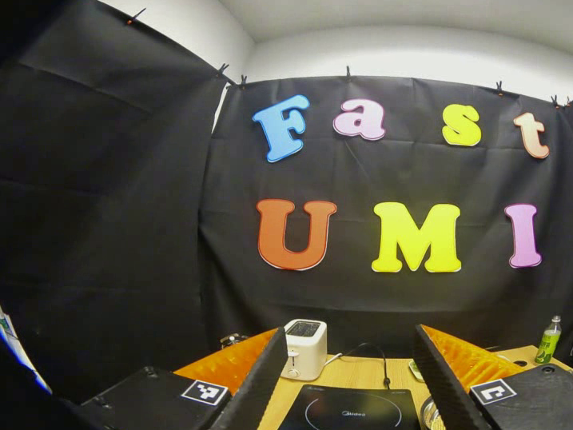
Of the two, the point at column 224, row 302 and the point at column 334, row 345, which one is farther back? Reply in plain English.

As for the point at column 224, row 302 and the point at column 334, row 345, the farther away is the point at column 224, row 302.

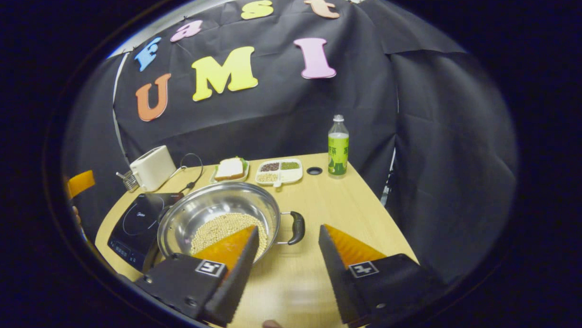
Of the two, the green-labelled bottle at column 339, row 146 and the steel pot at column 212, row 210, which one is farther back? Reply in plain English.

As for the green-labelled bottle at column 339, row 146 and the steel pot at column 212, row 210, the farther away is the green-labelled bottle.

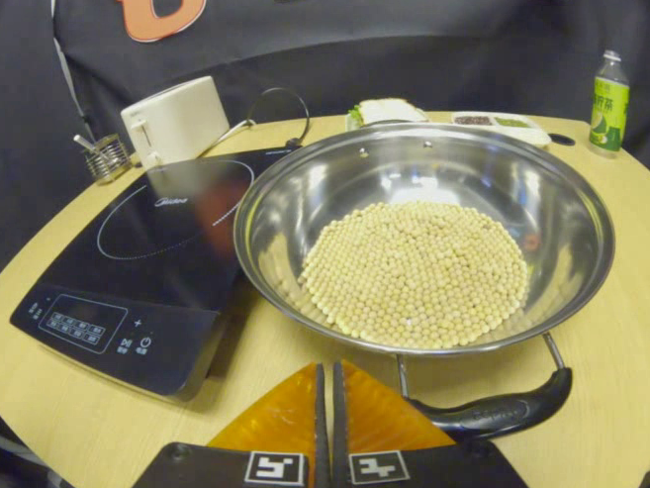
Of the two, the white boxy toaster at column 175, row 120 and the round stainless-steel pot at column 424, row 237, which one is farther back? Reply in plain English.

As for the white boxy toaster at column 175, row 120 and the round stainless-steel pot at column 424, row 237, the farther away is the white boxy toaster.

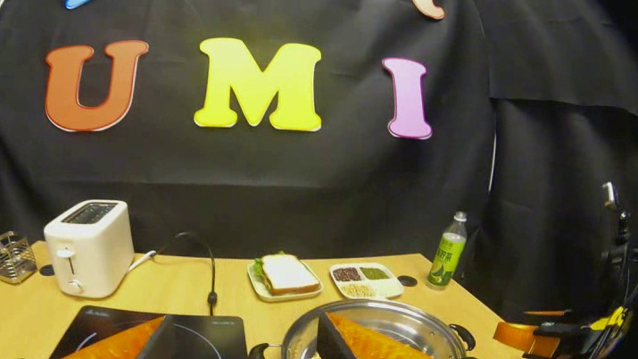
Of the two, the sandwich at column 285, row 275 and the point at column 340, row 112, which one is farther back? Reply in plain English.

As for the sandwich at column 285, row 275 and the point at column 340, row 112, the farther away is the point at column 340, row 112.

